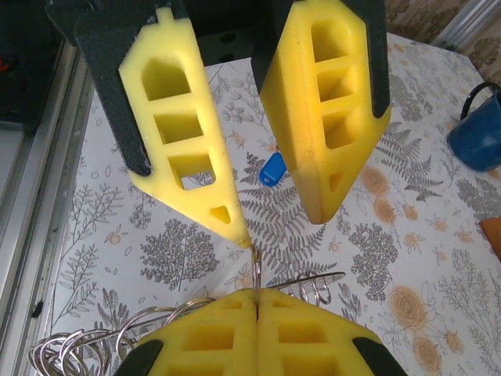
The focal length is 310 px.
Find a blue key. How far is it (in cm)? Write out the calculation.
Pixel: (272, 168)
Edge pixels: (264, 163), (282, 176)
Size in the image = √((282 - 264)² + (176 - 163)²) = 22 px
True size ≈ 2.3 cm
Distance from the camera = focal length · true size / size in the image = 310 · 2.3 / 22 = 32.4 cm
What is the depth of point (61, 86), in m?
0.30
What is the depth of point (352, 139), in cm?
8.9
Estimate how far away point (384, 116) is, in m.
0.09
